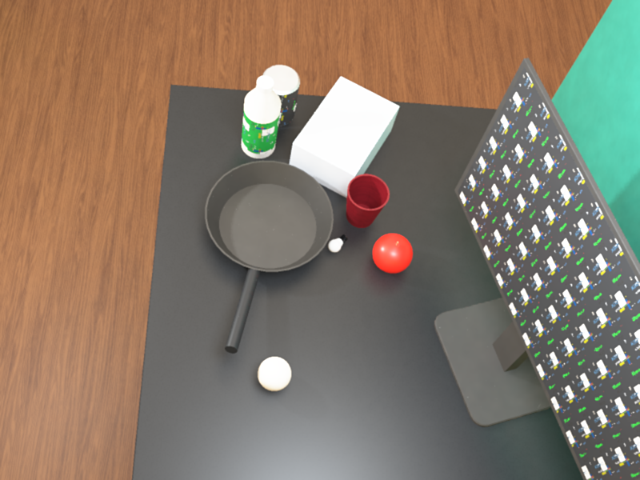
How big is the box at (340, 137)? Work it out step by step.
True size ≈ 21.2 cm
Edge pixels: (315, 178), (370, 92)
Size in the image = √((370 − 315)² + (178 − 92)²) = 102 px
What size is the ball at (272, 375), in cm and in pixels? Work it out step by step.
True size ≈ 5.4 cm
Edge pixels: (262, 386), (285, 362)
Size in the image = √((285 − 262)² + (386 − 362)²) = 33 px
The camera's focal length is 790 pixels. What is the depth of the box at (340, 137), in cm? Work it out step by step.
Depth = focal length × true size / size in the image = 790 × 21.2 / 102 = 164.2 cm
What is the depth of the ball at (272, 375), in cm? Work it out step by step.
Depth = focal length × true size / size in the image = 790 × 5.4 / 33 = 129.3 cm
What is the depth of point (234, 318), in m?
1.358
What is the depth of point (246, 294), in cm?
138.3
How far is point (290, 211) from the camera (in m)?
1.536
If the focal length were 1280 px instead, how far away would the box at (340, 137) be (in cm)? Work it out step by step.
Depth = focal length × true size / size in the image = 1280 × 21.2 / 102 = 266.0 cm
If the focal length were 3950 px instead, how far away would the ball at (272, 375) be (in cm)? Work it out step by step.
Depth = focal length × true size / size in the image = 3950 × 5.4 / 33 = 646.4 cm
